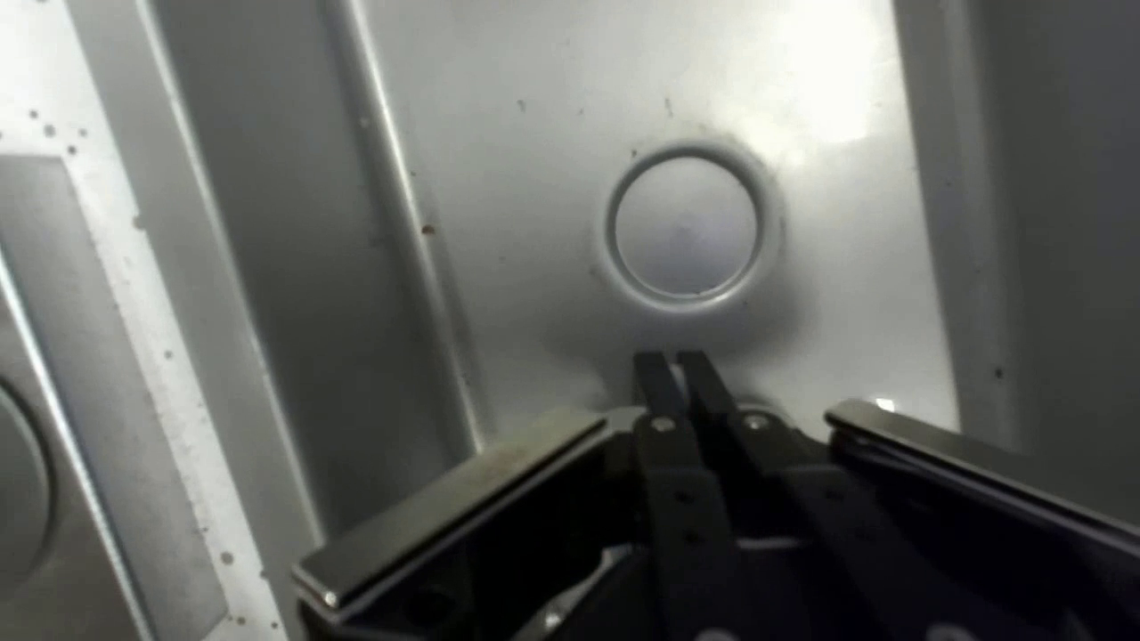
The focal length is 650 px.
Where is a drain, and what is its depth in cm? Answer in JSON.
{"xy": [687, 221], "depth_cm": 17.4}
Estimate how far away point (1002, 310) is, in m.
0.167
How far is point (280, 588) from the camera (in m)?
0.126
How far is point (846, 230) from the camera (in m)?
0.170
